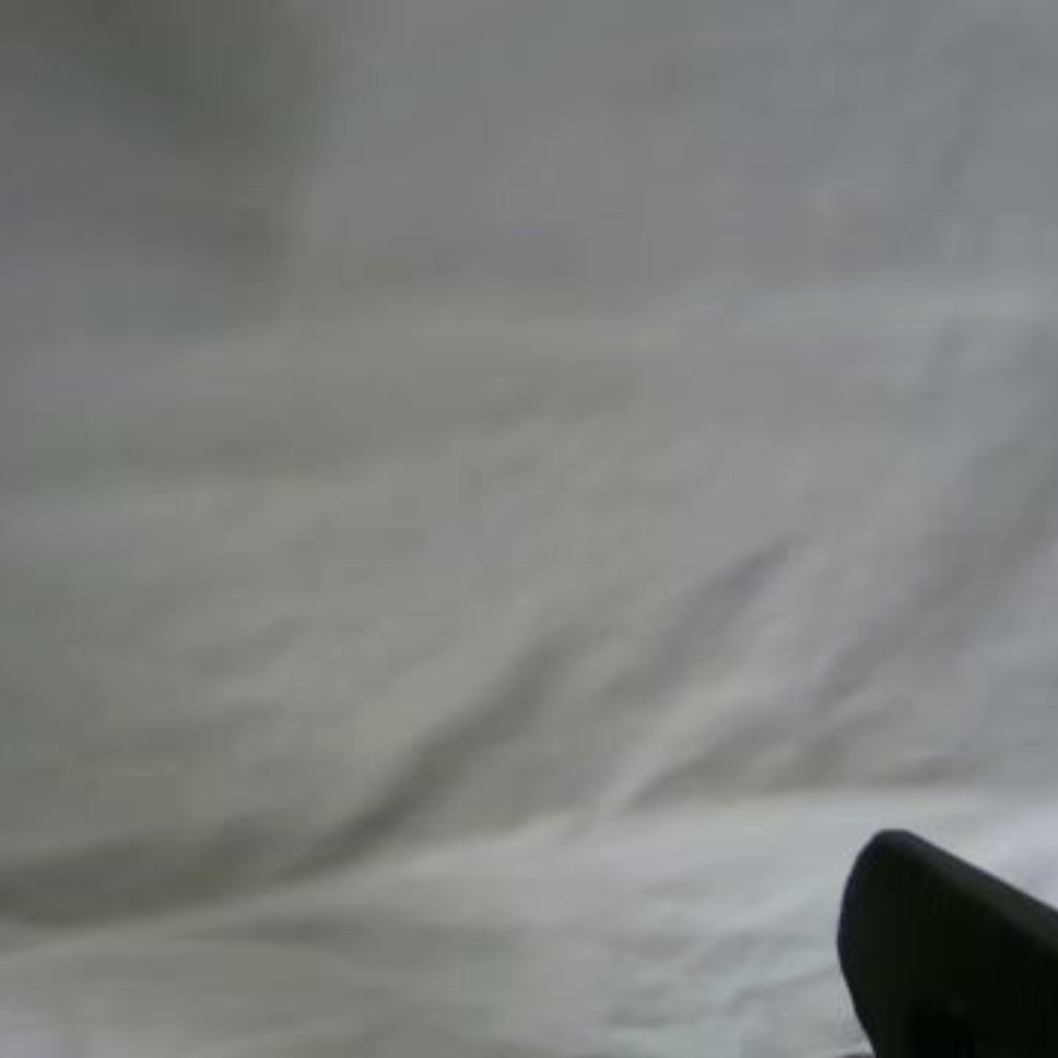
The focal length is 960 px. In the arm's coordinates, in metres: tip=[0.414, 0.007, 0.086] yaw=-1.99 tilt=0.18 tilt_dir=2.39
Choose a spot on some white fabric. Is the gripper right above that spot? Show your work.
White fabric: pixel (427, 468)
Where the gripper would land: (437, 418)
Offset right in the image: about -0.001 m
Offset up in the image: about -0.010 m
Image right, in the arm's axes = (cos(yaw), sin(yaw)) = (cos(-1.99), sin(-1.99)) = (-0.407, -0.913)
Image up, in the arm's axes = (-sin(yaw), cos(yaw)) = (0.913, -0.407)
Move = offset right * image right + offset up * image up = -0.001 * (-0.407, -0.913) + (-0.010) * (0.913, -0.407) = (-0.009, 0.005) m
Goal = tip + move = (0.414, 0.007) + (-0.009, 0.005) = (0.405, 0.012) m
Length of the move = sqrt((-0.009)^2 + 0.005^2) = 0.010 m
Lined up (within 0.02 m)? 0.010 < 0.02, so yes
